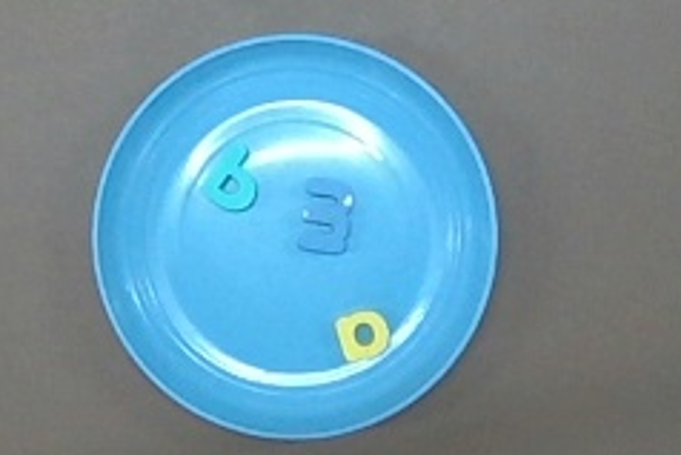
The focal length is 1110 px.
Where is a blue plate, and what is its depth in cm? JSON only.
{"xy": [296, 204], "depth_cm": 55.6}
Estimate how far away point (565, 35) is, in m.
0.557
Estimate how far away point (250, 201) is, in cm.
55.6
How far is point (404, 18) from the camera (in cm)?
56.0
